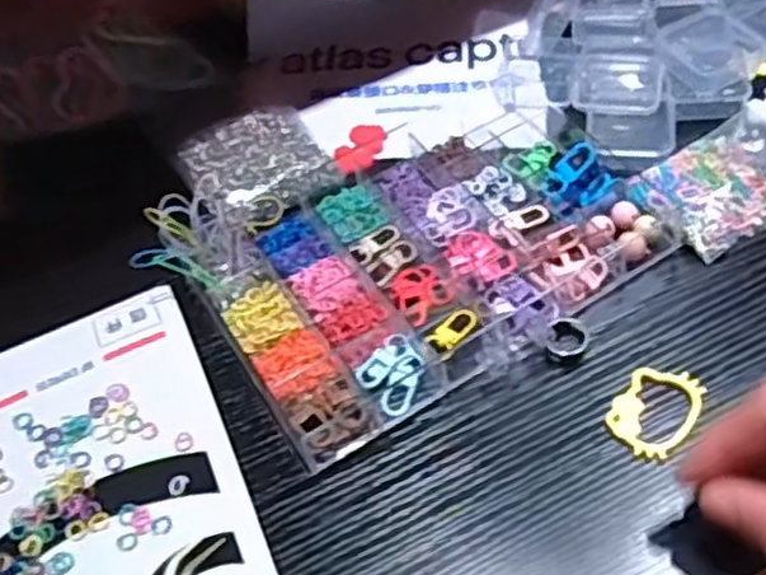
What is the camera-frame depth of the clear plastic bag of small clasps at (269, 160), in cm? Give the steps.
Opposite edges: (192, 195), (313, 137)
True span across the line of sight ≈ 7.4 cm
Span in the image = √((313 − 192)² + (195 − 137)²) = 134 px
Focal length ≈ 860 px
Depth = focal length × true span ÷ span in the image = 860 × 7.4 ÷ 134 = 47.5 cm
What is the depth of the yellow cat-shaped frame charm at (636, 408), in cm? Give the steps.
Opposite edges: (689, 374), (631, 453)
True span across the line of sight ≈ 4.2 cm
Span in the image = √((689 − 631)² + (453 − 374)²) = 98 px
Depth = focal length × true span ÷ span in the image = 860 × 4.2 ÷ 98 = 36.9 cm
